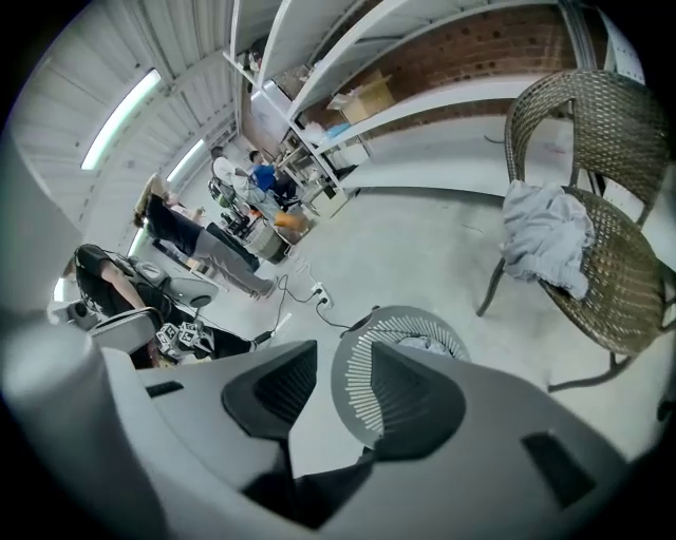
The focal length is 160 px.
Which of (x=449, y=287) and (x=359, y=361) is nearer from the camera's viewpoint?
(x=359, y=361)

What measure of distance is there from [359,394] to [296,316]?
811 millimetres

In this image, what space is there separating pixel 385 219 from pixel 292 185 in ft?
6.975

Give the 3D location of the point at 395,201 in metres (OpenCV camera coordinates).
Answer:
(0.418, -0.517, 1.184)

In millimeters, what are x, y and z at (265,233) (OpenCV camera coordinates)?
(-815, -351, 1569)

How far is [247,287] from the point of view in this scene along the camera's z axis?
1.396 meters

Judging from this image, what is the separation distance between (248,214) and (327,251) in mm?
3637

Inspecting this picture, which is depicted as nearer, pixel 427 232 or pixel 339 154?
pixel 427 232

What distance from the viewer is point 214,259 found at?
1141mm

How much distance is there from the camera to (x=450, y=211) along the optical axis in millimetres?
819

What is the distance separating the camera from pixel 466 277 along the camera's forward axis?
0.590 metres

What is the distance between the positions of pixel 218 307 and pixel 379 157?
350.8 cm

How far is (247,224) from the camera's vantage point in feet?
12.218

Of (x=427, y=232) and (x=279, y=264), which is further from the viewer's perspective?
(x=279, y=264)

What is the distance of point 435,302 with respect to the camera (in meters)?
0.621

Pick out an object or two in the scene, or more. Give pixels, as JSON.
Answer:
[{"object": "brown wicker chair", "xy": [625, 269]}]

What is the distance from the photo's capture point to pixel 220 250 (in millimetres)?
1161

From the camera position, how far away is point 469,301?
0.536m
